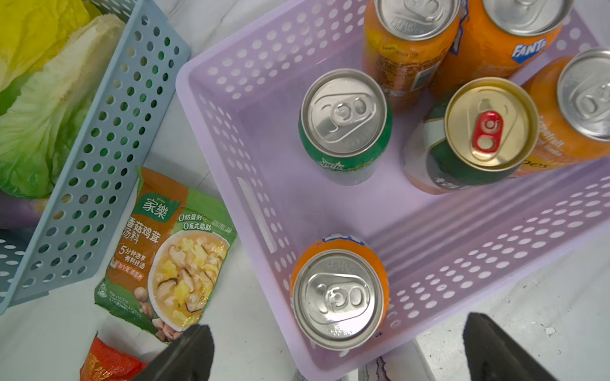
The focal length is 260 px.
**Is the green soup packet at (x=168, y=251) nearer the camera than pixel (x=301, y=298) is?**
No

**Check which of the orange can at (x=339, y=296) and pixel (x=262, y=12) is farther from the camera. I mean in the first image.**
Pixel (x=262, y=12), I'd say.

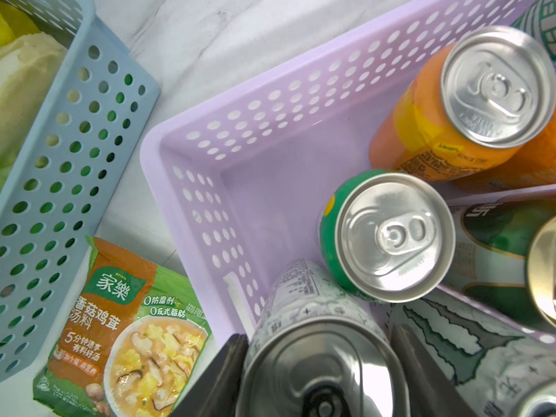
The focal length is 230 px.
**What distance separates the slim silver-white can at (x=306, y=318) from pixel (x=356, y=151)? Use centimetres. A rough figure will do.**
Close to 17cm.

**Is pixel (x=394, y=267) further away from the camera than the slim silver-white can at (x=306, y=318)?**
Yes

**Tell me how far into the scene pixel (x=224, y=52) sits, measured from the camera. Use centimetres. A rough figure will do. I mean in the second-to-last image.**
That's 22cm.

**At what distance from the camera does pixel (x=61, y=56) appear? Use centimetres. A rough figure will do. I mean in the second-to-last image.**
Roughly 24cm from the viewpoint.

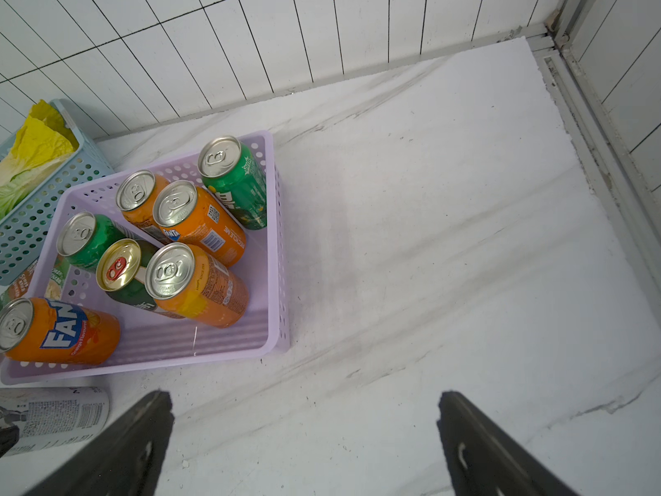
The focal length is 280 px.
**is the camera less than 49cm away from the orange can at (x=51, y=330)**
Yes

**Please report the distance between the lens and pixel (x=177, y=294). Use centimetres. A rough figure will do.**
Somewhere near 25cm.

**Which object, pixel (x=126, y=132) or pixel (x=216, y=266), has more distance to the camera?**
Pixel (x=126, y=132), by depth.

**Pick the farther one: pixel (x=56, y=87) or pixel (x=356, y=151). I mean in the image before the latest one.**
That's pixel (x=356, y=151).

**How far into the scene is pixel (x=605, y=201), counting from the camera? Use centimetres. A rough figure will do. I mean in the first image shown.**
Somewhere near 18cm.

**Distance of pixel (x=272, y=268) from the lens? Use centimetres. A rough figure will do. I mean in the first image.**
Roughly 20cm from the viewpoint.

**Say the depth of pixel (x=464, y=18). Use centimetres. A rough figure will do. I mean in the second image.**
The depth is 15cm.

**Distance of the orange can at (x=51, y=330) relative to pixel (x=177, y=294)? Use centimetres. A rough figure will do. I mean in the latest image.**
It comes to 17cm.

